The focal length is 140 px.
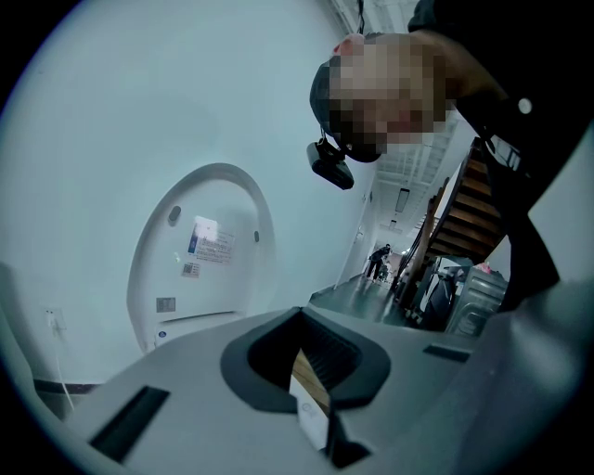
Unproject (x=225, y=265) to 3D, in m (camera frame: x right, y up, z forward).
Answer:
(-0.220, -0.085, 0.401)

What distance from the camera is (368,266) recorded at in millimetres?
4630

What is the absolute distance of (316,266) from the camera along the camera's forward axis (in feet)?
3.96

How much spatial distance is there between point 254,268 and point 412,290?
3295 millimetres

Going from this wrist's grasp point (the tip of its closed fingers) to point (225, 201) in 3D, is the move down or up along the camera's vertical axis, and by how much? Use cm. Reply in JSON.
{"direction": "up", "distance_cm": 16.2}

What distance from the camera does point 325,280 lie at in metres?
1.57

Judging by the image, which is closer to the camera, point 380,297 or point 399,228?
point 380,297

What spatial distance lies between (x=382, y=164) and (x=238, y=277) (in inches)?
116.36

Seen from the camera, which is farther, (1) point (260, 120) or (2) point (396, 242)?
(2) point (396, 242)

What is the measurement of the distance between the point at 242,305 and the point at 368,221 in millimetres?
2989

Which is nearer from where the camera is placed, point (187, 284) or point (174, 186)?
point (174, 186)

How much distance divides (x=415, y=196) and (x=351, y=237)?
82.22 inches

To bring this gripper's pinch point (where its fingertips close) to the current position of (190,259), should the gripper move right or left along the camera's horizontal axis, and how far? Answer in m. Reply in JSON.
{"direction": "left", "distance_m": 0.282}

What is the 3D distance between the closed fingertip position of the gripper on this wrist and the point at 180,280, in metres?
0.36

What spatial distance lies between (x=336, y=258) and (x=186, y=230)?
157.9 centimetres

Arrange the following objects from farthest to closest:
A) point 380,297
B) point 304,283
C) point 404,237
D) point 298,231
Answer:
point 404,237, point 380,297, point 304,283, point 298,231

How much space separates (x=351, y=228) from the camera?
1830 millimetres

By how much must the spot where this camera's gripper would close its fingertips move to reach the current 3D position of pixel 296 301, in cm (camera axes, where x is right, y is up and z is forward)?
(-0.8, -46.1, 98.3)

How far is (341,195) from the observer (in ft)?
3.93

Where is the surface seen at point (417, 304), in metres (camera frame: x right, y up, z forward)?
(1.891, -1.044, 1.677)

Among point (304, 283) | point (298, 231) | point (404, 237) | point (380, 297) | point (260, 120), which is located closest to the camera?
point (260, 120)

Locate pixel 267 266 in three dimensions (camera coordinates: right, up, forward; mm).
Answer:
(-103, -102, 491)

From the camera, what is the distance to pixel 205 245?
0.34 meters

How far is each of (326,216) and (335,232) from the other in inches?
13.20

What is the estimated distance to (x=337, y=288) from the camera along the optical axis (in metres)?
2.35

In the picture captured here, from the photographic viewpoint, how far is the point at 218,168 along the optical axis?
0.33 meters

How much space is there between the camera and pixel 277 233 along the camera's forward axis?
2.218 ft
